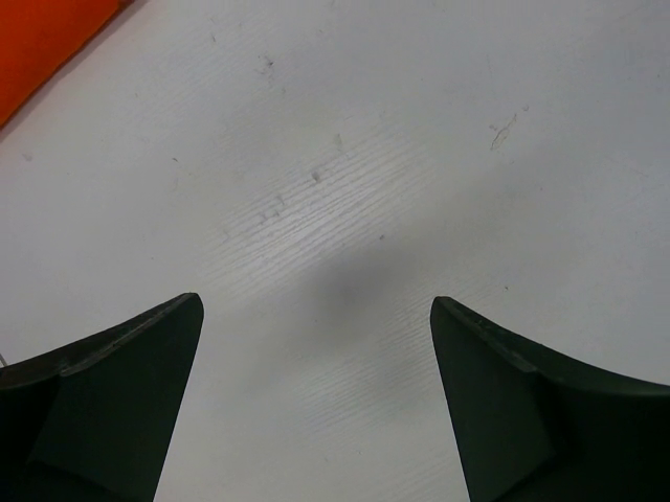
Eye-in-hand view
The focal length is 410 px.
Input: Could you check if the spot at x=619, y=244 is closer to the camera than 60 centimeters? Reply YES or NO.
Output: YES
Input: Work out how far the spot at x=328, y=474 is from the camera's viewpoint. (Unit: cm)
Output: about 29.9 centimeters
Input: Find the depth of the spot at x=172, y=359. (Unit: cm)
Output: about 12.5 centimeters
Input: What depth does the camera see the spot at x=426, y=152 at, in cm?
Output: about 28.1 centimeters
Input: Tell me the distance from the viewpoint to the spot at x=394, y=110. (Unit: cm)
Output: about 28.1 centimeters
